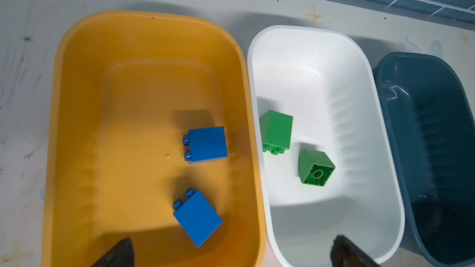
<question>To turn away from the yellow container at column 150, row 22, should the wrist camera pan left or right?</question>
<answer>right</answer>
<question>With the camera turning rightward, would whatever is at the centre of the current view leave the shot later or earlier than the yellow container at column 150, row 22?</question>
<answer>later</answer>
